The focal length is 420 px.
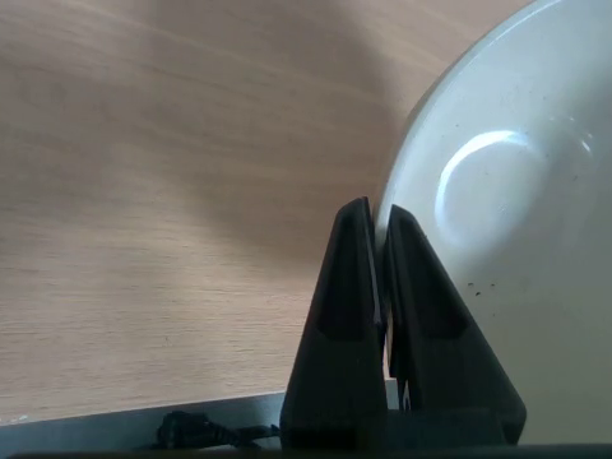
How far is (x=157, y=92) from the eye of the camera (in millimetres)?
187

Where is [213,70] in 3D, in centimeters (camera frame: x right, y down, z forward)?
(-4.3, -7.5, 20.2)

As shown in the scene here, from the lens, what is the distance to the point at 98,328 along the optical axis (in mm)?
158

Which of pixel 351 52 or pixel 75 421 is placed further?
pixel 351 52

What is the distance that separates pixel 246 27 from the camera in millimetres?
215

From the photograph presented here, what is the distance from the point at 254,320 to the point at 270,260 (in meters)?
0.028

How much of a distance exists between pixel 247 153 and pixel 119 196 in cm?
6.0

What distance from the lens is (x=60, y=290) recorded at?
0.155 m

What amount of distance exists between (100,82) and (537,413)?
220mm

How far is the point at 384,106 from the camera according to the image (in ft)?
0.829

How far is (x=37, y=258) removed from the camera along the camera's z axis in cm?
15.4

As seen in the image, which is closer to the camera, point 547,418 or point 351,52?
point 547,418

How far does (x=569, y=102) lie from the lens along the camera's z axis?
0.523ft

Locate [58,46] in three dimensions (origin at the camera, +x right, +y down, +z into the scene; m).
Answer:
(-0.097, -0.072, 0.172)

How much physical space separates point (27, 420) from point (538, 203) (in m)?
0.217

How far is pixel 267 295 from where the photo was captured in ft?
0.630

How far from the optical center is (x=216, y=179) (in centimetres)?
19.2

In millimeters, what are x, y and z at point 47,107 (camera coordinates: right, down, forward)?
(-97, -46, 165)

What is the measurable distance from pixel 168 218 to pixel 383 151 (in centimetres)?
12.9

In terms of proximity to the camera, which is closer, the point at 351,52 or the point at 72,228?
the point at 72,228

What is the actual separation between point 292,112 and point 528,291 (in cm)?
14.7
